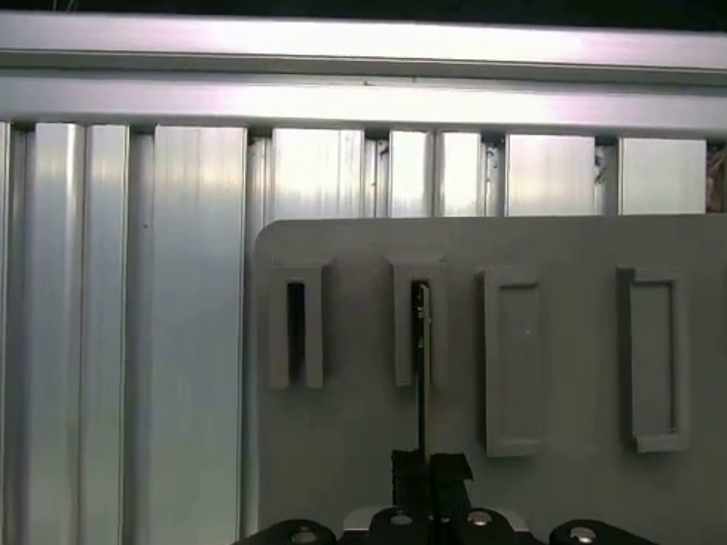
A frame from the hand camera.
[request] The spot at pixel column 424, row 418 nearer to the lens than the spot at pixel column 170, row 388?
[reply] yes
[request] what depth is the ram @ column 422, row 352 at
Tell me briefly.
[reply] Its depth is about 0.175 meters.
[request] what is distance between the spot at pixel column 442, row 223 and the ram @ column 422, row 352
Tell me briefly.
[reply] Best guess: 0.044 meters.
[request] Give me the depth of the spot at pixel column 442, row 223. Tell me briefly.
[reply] Somewhere near 0.192 meters.
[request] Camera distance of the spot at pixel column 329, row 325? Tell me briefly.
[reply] That's 0.193 meters.
